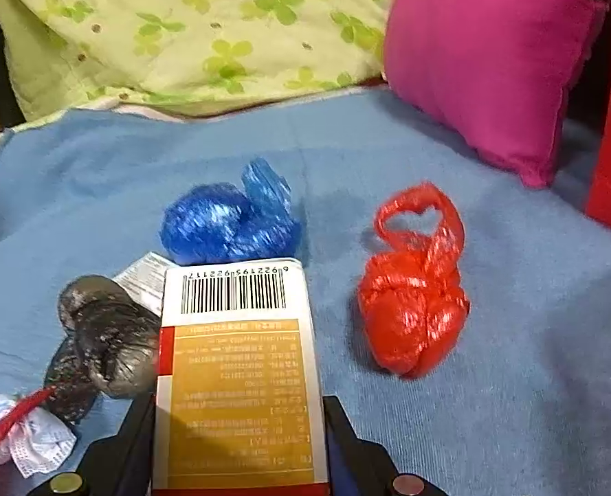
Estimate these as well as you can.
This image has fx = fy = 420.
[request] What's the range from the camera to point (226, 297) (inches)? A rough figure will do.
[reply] ~5 inches
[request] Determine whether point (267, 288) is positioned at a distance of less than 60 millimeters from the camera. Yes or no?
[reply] no
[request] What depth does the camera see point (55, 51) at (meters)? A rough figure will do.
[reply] ~0.81 meters
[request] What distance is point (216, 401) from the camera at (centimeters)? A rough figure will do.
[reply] ~10 centimeters
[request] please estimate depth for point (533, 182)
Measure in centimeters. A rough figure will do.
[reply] ~35 centimeters
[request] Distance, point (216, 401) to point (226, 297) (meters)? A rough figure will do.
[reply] ~0.03 meters
